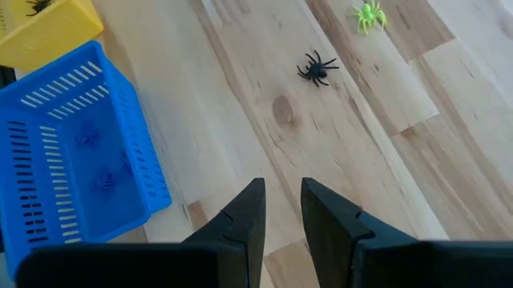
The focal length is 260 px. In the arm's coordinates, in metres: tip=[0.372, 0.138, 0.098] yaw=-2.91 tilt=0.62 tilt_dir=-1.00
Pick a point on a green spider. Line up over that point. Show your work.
Green spider: at (371, 14)
Where the gripper would land: (304, 195)
Error right in the picture ≈ 0.064 m
Error up in the picture ≈ 0.154 m
Picture right, in the arm's axes = (cos(yaw), sin(yaw)) = (cos(-2.91), sin(-2.91)) = (-0.973, -0.230)
Picture up, in the arm's axes = (-sin(yaw), cos(yaw)) = (0.230, -0.973)
Move = error right · picture right + error up · picture up = 0.064 · (-0.973, -0.230) + 0.154 · (0.230, -0.973) = (-0.027, -0.165) m
New position = tip + move = (0.372, 0.138) + (-0.027, -0.165) = (0.345, -0.027) m
Length of the move = √((-0.027)² + (-0.165)²) = 0.167 m
Lined up to begin with (within 0.02 m)? 0.167 ≥ 0.02, so no
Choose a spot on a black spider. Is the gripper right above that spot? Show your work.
Black spider: at (317, 67)
Where the gripper would land: (304, 195)
Error right in the picture ≈ 0.016 m
Error up in the picture ≈ 0.109 m
Picture right, in the arm's axes = (cos(yaw), sin(yaw)) = (cos(-2.91), sin(-2.91)) = (-0.973, -0.230)
Picture up, in the arm's axes = (-sin(yaw), cos(yaw)) = (0.230, -0.973)
Move = error right · picture right + error up · picture up = 0.016 · (-0.973, -0.230) + 0.109 · (0.230, -0.973) = (0.010, -0.110) m
New position = tip + move = (0.372, 0.138) + (0.010, -0.110) = (0.382, 0.028) m
Length of the move = √(0.010² + (-0.110)²) = 0.110 m
Lined up (within 0.02 m)? 0.110 ≥ 0.02, so no
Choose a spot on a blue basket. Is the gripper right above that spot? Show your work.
Blue basket: at (84, 189)
Where the gripper would land: (304, 195)
Error right in the picture ≈ -0.205 m
Error up in the picture ≈ 0.006 m
Picture right, in the arm's axes = (cos(yaw), sin(yaw)) = (cos(-2.91), sin(-2.91)) = (-0.973, -0.230)
Picture up, in the arm's axes = (-sin(yaw), cos(yaw)) = (0.230, -0.973)
Move = error right · picture right + error up · picture up = -0.205 · (-0.973, -0.230) + 0.006 · (0.230, -0.973) = (0.201, 0.041) m
New position = tip + move = (0.372, 0.138) + (0.201, 0.041) = (0.573, 0.179) m
Length of the move = √(0.201² + 0.041²) = 0.205 m
Lined up (within 0.02 m)? 0.205 ≥ 0.02, so no
